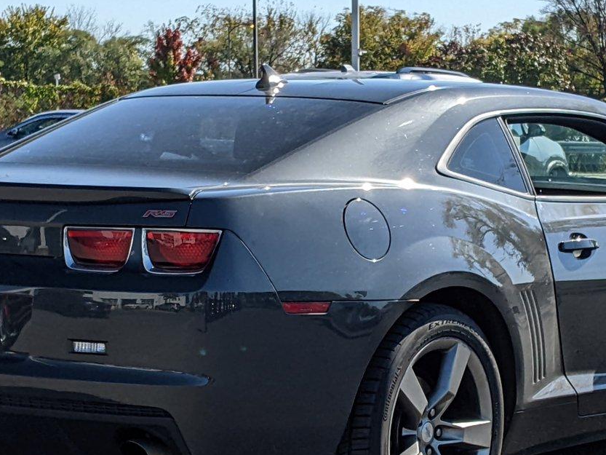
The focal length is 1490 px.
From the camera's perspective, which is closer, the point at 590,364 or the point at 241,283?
the point at 241,283

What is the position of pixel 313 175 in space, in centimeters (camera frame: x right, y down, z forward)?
(3, -15, 439)

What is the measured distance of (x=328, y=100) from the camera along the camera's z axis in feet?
16.4

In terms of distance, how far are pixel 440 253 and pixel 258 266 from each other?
0.71 meters

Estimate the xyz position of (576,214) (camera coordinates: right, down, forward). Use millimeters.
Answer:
(949, -46, 5157)

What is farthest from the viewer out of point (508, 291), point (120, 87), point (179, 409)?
point (120, 87)

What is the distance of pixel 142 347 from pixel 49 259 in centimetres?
38

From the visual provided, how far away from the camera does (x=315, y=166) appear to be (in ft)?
14.6

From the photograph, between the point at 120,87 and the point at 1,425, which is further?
the point at 120,87

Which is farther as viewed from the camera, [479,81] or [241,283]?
[479,81]

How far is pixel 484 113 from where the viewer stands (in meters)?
5.06

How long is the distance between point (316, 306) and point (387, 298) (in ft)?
0.85

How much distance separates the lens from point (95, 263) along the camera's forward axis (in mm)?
4070

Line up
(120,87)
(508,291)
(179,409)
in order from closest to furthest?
(179,409), (508,291), (120,87)

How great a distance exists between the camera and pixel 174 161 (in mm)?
4612

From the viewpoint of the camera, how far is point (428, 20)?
66.9 metres

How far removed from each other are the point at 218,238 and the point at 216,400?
435mm

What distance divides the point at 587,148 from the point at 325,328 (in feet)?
6.28

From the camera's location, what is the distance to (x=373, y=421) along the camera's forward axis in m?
4.26

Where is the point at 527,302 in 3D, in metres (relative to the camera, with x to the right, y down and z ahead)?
(0.73, 0.24, 4.82)

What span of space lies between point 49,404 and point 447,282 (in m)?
1.24

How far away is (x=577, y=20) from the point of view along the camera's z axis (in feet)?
204

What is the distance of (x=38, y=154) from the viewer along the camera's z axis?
4920 millimetres
